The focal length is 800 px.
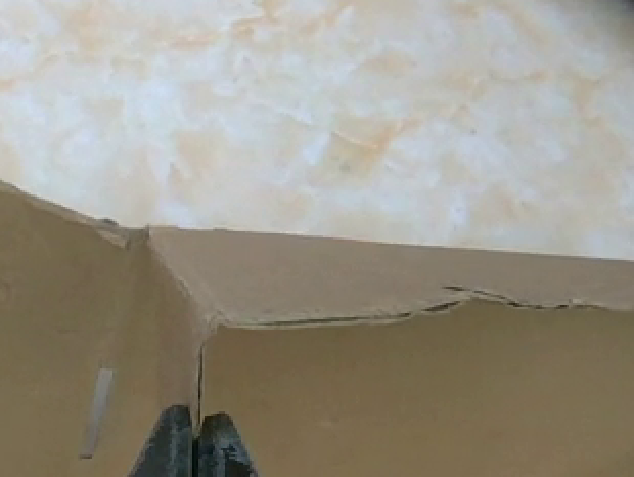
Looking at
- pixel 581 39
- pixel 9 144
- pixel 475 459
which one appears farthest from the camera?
pixel 581 39

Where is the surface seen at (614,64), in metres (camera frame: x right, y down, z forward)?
(0.182, -0.106, 0.540)

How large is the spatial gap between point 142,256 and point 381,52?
30.1 cm

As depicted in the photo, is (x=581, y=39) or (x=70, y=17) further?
(x=581, y=39)

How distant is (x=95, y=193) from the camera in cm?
37.1

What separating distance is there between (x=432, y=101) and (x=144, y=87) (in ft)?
0.538

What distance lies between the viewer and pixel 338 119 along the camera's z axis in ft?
1.452

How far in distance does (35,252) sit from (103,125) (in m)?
0.186

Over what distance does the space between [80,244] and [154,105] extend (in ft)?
0.678

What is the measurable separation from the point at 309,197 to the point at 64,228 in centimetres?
21.5

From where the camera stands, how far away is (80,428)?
264mm

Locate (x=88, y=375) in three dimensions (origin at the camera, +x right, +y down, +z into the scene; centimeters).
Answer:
(-7.2, 4.3, 24.5)

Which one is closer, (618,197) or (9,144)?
(9,144)

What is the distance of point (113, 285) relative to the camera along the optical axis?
21.8 centimetres

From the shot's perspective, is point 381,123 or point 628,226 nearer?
point 381,123

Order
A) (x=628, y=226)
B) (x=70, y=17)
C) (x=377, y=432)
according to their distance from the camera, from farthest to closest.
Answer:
(x=628, y=226) → (x=70, y=17) → (x=377, y=432)

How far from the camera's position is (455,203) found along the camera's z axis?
445 millimetres

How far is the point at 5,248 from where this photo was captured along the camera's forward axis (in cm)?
21.5

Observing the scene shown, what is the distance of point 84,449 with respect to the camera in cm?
27.1

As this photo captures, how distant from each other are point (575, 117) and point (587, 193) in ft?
0.170

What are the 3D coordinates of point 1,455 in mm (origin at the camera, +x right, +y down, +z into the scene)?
(-117, 80, 279)

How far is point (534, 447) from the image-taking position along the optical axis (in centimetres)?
31.8

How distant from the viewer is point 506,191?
46.1 cm
